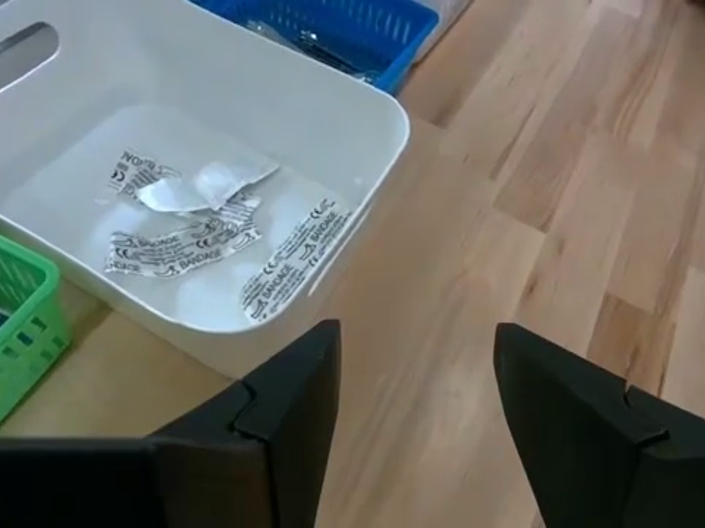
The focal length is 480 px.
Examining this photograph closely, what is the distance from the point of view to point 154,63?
28.5 centimetres

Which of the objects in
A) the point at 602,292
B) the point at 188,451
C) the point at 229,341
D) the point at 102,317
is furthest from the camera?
the point at 602,292

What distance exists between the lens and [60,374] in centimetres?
22.4

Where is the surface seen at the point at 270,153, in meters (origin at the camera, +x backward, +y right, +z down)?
(-0.290, -0.049, -0.067)

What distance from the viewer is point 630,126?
348 millimetres

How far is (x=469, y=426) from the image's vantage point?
22.7cm

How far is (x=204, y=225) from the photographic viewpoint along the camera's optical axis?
26.5 centimetres

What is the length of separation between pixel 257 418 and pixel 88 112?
286mm

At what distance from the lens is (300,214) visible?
275mm

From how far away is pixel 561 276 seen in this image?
0.902ft

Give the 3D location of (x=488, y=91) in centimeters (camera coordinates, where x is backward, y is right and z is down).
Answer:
(-35.3, 10.2, -13.0)

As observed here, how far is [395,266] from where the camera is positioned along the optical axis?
0.269 meters

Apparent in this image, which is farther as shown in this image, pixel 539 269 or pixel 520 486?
pixel 539 269

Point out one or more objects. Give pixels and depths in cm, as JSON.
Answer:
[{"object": "white bin", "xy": [375, 132], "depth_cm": 23.3}]

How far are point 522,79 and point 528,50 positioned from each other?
40 millimetres

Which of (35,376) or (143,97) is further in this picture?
(143,97)

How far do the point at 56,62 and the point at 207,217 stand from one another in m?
0.110

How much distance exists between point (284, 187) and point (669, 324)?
0.783 feet
